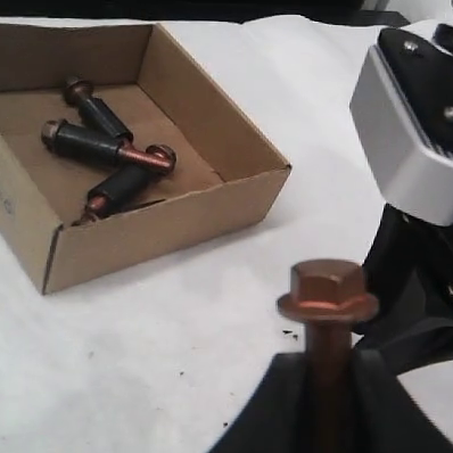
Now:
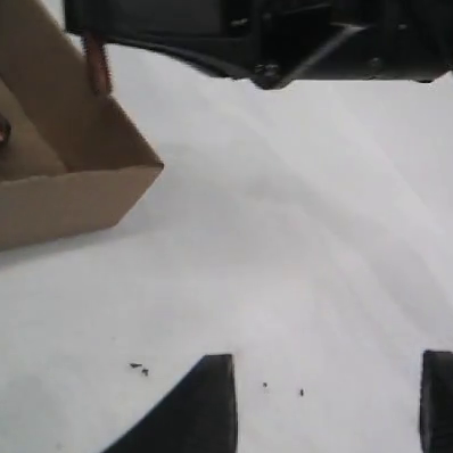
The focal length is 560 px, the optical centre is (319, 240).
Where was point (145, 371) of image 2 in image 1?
[295, 336]
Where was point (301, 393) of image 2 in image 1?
hidden
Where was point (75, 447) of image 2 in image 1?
[244, 395]
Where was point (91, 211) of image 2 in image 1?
[239, 211]
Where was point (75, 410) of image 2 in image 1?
[242, 367]
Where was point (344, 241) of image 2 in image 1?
out of view
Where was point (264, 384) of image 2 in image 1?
hidden
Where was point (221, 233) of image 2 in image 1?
[354, 217]
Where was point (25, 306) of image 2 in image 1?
[199, 291]
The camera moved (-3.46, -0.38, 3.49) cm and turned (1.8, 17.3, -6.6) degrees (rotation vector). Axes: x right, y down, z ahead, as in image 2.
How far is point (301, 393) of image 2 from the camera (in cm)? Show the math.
Match in image 1: hidden, so can't triangulate
Estimated depth ≈ 34.3 cm
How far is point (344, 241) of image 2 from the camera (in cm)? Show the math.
Match in image 1: out of view, so can't triangulate
Estimated depth ≈ 52.1 cm
